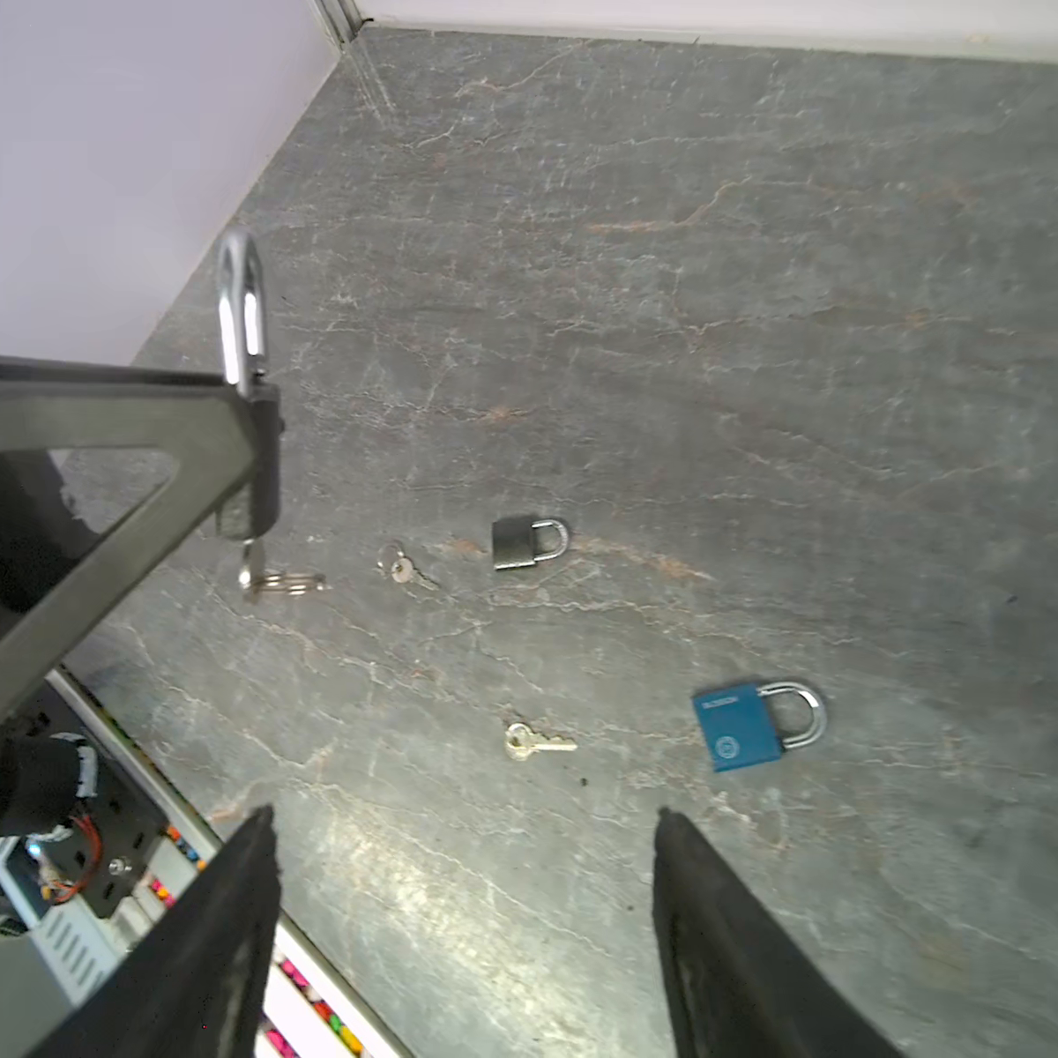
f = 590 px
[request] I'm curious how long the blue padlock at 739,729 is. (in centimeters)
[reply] 6.5 centimeters
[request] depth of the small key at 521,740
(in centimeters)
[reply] 36.3 centimeters
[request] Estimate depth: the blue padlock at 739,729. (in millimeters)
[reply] 314 millimeters
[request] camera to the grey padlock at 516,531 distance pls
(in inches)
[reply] 15.8 inches
